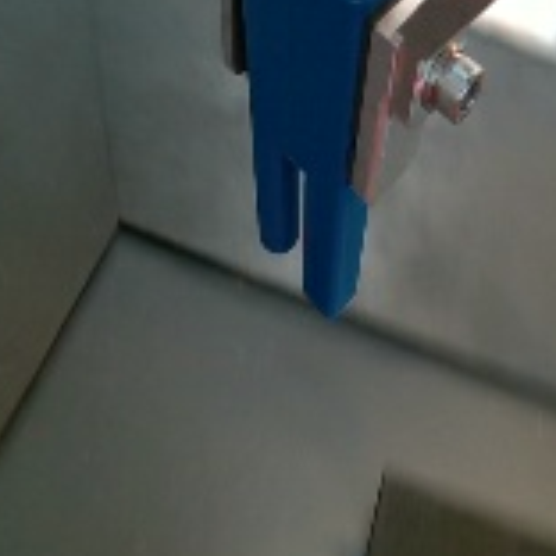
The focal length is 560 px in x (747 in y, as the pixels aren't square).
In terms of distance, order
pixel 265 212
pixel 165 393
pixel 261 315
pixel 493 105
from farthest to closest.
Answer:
pixel 493 105, pixel 261 315, pixel 165 393, pixel 265 212

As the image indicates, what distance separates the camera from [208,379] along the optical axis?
0.37 meters

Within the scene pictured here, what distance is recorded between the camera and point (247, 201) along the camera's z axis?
0.43 m

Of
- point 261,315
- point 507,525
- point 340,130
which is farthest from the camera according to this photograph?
point 261,315

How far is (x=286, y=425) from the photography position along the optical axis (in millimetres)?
363

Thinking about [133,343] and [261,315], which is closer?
[133,343]

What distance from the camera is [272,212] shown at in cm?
18.0

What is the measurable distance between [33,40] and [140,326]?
0.16 metres

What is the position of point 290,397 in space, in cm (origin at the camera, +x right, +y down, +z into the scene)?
(0.8, 5.9, 37.7)

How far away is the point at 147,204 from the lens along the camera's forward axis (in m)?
0.42

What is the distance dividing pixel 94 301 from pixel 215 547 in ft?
0.50

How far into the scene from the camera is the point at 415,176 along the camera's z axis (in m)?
0.43

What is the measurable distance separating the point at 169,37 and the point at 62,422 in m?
0.23

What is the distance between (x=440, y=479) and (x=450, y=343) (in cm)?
8.8

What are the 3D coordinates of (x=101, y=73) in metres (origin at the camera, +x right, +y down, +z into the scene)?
(-0.139, -0.121, 0.429)

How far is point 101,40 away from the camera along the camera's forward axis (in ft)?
1.41

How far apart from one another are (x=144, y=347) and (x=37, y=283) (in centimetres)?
7.3

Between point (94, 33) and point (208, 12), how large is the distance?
0.09 metres

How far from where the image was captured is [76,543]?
0.947 feet

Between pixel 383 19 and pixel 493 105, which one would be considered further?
pixel 493 105

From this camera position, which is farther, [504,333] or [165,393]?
[504,333]

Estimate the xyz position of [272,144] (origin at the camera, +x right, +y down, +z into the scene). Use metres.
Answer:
(-0.001, -0.028, 0.151)

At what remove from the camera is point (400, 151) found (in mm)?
127
